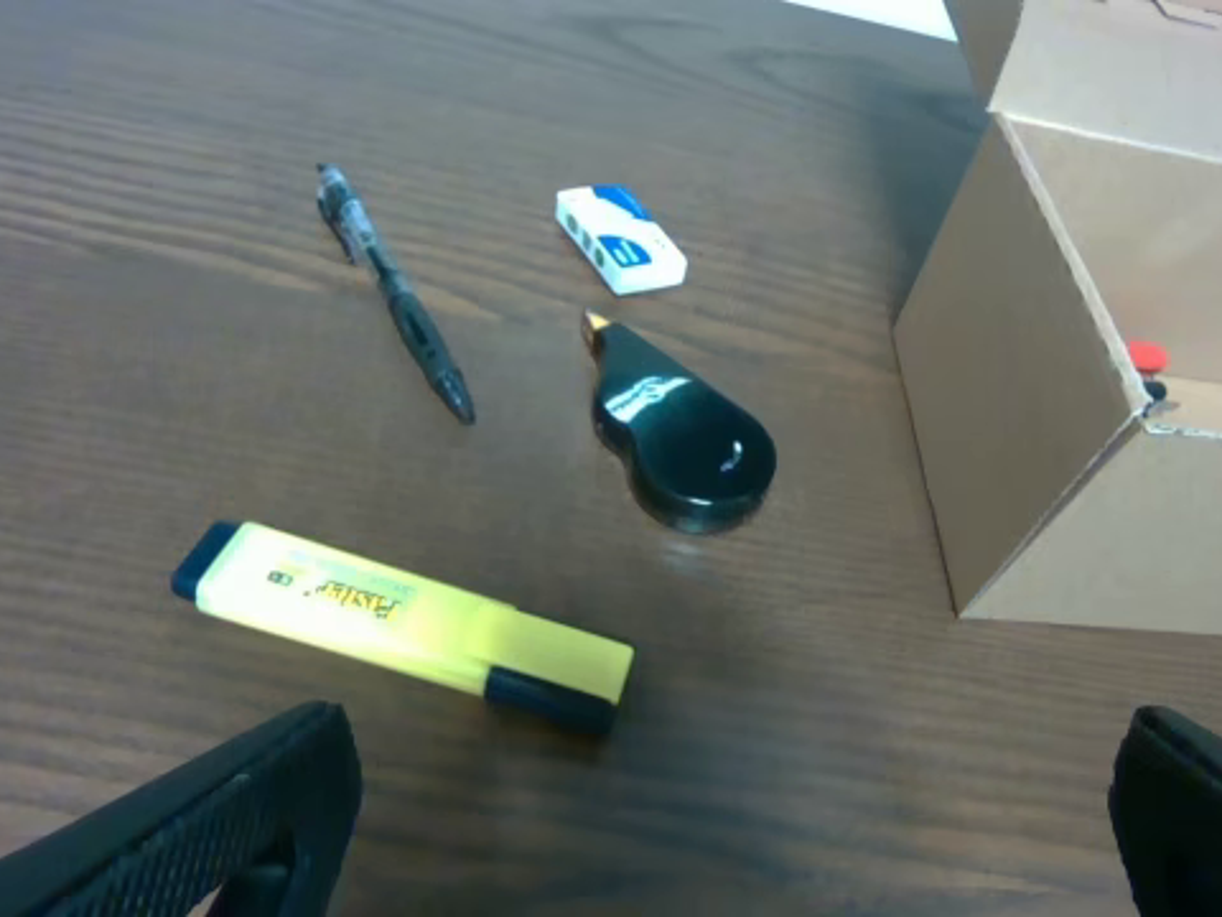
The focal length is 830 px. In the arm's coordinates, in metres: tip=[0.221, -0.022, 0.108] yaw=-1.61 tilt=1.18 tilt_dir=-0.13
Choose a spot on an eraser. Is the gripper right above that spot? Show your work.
Eraser: at (630, 250)
Where the gripper would land: below the picture
Gap right in the picture: about -0.018 m
Gap up in the picture: about 0.229 m
Picture right, in the arm's axes = (cos(yaw), sin(yaw)) = (cos(-1.61), sin(-1.61)) = (-0.039, -0.999)
Picture up, in the arm's axes = (-sin(yaw), cos(yaw)) = (0.999, -0.039)
Move = gap right * picture right + gap up * picture up = -0.018 * (-0.039, -0.999) + 0.229 * (0.999, -0.039) = (0.229, 0.009) m
New position = tip + move = (0.221, -0.022) + (0.229, 0.009) = (0.450, -0.013) m
Distance to move = sqrt(0.229^2 + 0.009^2) = 0.229 m
Lined up (within 0.02 m)? 0.229 >= 0.02, so no
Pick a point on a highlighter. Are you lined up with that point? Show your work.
Highlighter: at (260, 576)
Where the gripper would land: below the picture
Gap right in the picture: about -0.096 m
Gap up in the picture: about 0.075 m
Picture right, in the arm's axes = (cos(yaw), sin(yaw)) = (cos(-1.61), sin(-1.61)) = (-0.039, -0.999)
Picture up, in the arm's axes = (-sin(yaw), cos(yaw)) = (0.999, -0.039)
Move = gap right * picture right + gap up * picture up = -0.096 * (-0.039, -0.999) + 0.075 * (0.999, -0.039) = (0.079, 0.093) m
New position = tip + move = (0.221, -0.022) + (0.079, 0.093) = (0.300, 0.071) m
Distance to move = sqrt(0.079^2 + 0.093^2) = 0.122 m
Lined up (within 0.02 m)? 0.122 >= 0.02, so no
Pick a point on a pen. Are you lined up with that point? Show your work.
Pen: at (342, 207)
Where the gripper would land: below the picture
Gap right in the picture: about -0.125 m
Gap up in the picture: about 0.234 m
Picture right, in the arm's axes = (cos(yaw), sin(yaw)) = (cos(-1.61), sin(-1.61)) = (-0.039, -0.999)
Picture up, in the arm's axes = (-sin(yaw), cos(yaw)) = (0.999, -0.039)
Move = gap right * picture right + gap up * picture up = -0.125 * (-0.039, -0.999) + 0.234 * (0.999, -0.039) = (0.239, 0.116) m
New position = tip + move = (0.221, -0.022) + (0.239, 0.116) = (0.460, 0.094) m
Distance to move = sqrt(0.239^2 + 0.116^2) = 0.266 m
Lined up (within 0.02 m)? 0.266 >= 0.02, so no
